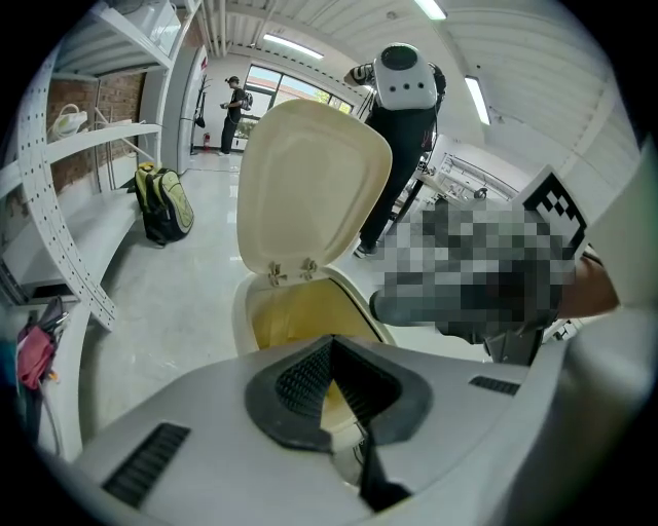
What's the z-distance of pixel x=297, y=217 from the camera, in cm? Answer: 19.9 centimetres.
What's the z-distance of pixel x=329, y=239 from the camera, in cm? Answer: 26.5 centimetres.
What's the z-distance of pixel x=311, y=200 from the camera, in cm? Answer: 18.9 centimetres.
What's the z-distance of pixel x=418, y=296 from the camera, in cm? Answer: 9.4 centimetres.
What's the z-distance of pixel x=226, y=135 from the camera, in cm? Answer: 230.6 centimetres.
